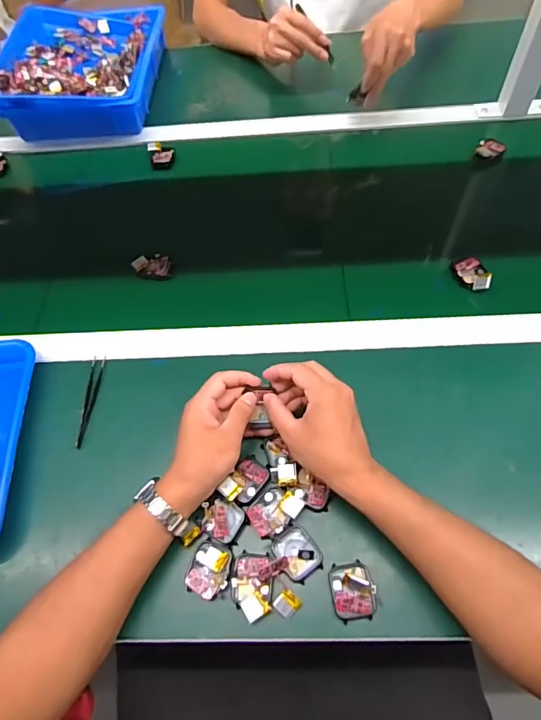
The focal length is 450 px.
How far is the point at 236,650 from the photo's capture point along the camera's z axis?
599mm

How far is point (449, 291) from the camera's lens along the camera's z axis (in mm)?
598

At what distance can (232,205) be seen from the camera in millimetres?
1235

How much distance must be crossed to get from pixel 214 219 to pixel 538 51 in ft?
2.668

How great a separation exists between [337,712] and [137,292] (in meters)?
0.680

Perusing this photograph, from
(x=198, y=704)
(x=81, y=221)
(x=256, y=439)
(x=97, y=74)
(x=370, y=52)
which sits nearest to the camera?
(x=256, y=439)

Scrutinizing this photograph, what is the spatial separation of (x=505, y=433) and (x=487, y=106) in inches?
22.97

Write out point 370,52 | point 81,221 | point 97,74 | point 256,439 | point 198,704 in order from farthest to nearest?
point 81,221
point 97,74
point 370,52
point 198,704
point 256,439

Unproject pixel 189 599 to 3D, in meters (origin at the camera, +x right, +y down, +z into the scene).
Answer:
(-0.075, 0.223, 0.420)

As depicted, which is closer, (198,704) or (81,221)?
(198,704)

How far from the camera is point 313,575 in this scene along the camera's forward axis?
0.423m

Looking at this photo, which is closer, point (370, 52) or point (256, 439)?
point (256, 439)

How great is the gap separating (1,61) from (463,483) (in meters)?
0.971

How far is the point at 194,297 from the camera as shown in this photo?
2.788 feet

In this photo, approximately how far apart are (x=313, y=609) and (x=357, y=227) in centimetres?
100.7

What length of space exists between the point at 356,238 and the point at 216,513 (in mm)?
964

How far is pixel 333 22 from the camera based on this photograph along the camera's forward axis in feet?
3.053

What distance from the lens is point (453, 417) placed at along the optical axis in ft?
1.622

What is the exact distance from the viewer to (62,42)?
2.737 ft

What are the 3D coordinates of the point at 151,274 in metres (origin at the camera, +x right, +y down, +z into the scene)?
(-0.163, -0.117, 0.619)

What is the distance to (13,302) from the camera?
0.629 metres

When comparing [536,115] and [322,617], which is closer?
[322,617]

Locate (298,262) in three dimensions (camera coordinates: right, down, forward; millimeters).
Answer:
(82, -287, 1325)
